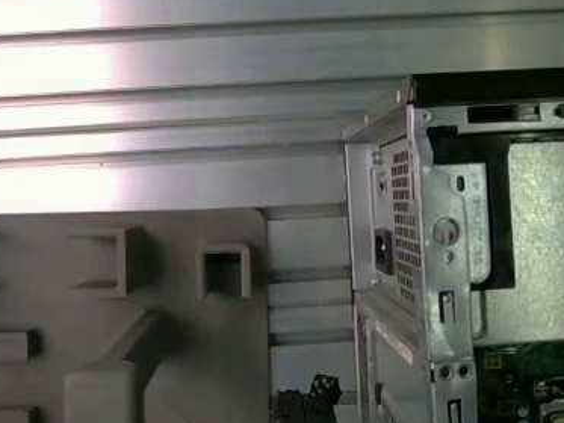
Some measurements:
<question>distance from camera to point [505, 245]?</question>
<answer>Estimated at 217 millimeters.</answer>
<question>I want to know how far point [135, 166] is from the camera.</question>
<answer>Roughly 377 millimeters from the viewpoint.</answer>
<question>How much distance separates the camera from point [132, 76]?</question>
<answer>Around 376 millimeters.</answer>
<question>What's the range from the camera to point [469, 340]?</question>
<answer>Looks like 214 millimeters.</answer>
